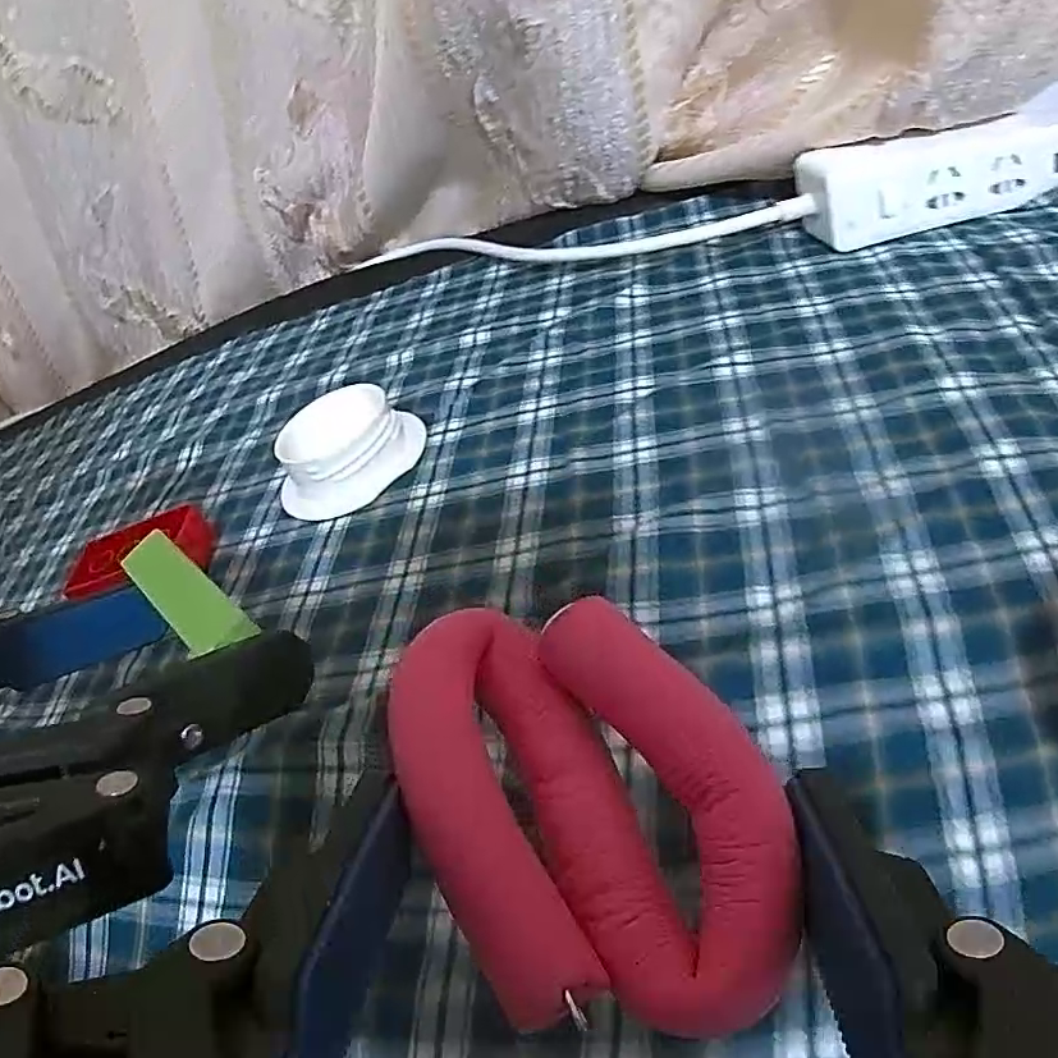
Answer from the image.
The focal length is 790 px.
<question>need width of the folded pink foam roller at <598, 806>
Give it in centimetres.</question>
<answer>5.1 cm.</answer>
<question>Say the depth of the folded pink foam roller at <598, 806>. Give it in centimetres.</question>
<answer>11.6 cm.</answer>
